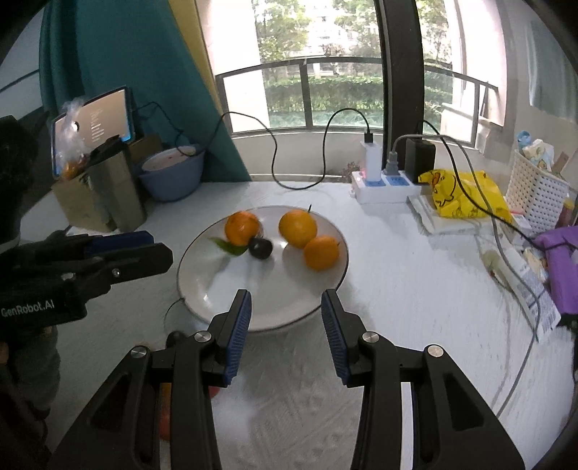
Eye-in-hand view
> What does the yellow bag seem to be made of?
Thin plastic
> Is the power strip near [387, 184] in excess of 0.5 metres from the lens?
No
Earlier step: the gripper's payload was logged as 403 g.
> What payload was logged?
403 g
> Please estimate how far the dark plum near [261, 248] lies from the yellow bag near [462, 195]. Give it in m. Leave out the unit.
0.256
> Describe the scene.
A robot gripper with black fingers reaches over a pale table holding a round, shallow white dish with orange and dark fruit-like items in it. Cables, a power strip and a yellow bag are further back on the table, near bright windows. Another black robotic part is visible on the left.
